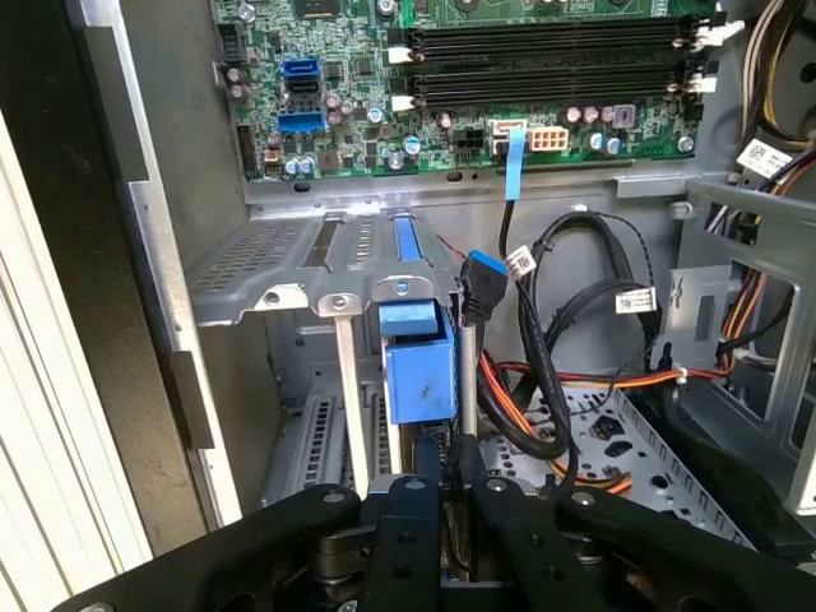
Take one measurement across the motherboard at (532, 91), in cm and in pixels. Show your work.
True span: about 23.9 cm
Edge pixels: (226, 91), (708, 91)
Apparent span = 708 - 226 = 482 px
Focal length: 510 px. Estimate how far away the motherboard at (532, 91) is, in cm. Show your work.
Depth = focal length * true span / apparent span = 510 * 23.9 / 482 = 25.3 cm
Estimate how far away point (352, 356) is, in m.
0.156
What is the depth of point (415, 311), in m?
0.147
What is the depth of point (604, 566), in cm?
10.2
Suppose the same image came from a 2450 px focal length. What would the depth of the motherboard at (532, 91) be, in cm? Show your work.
Depth = focal length * true span / apparent span = 2450 * 23.9 / 482 = 121.5 cm
